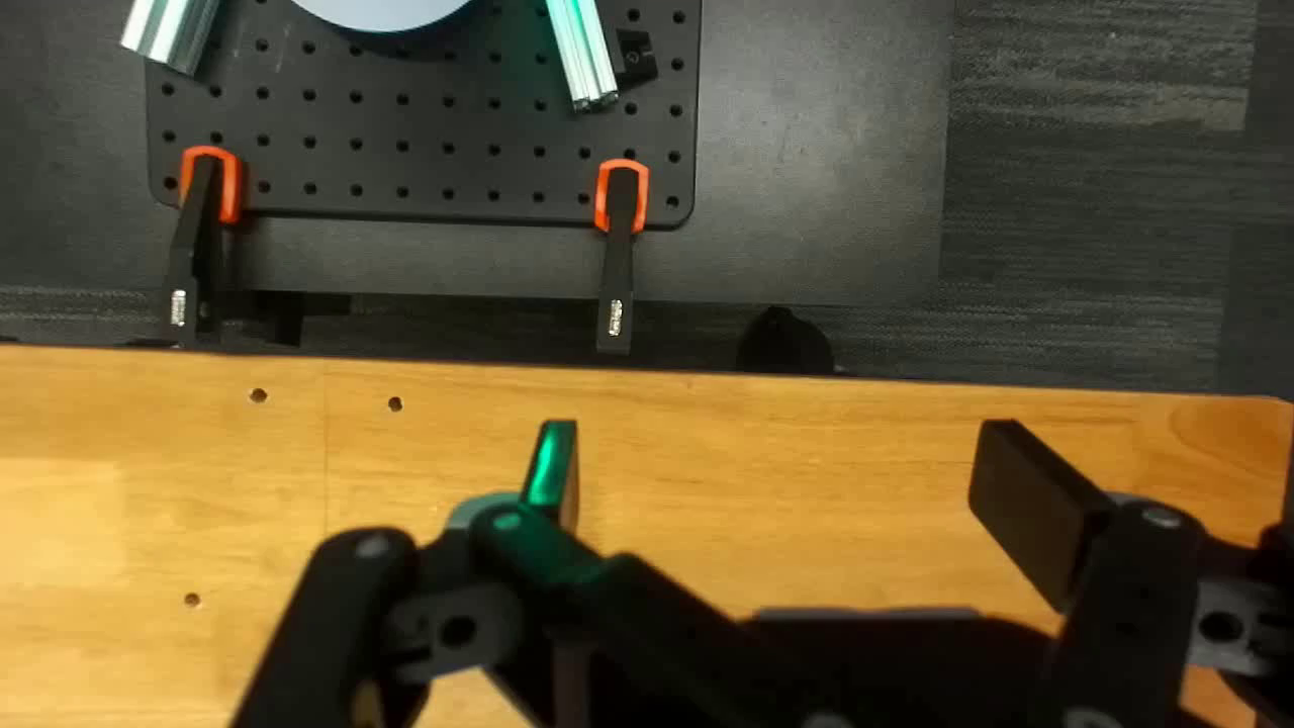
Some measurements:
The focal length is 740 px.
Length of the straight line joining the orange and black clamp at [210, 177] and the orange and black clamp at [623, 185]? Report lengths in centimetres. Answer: 25.1 cm
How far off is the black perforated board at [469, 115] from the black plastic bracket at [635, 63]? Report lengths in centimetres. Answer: 10.9 cm
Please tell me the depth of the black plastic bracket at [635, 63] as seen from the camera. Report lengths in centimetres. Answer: 46.1 cm
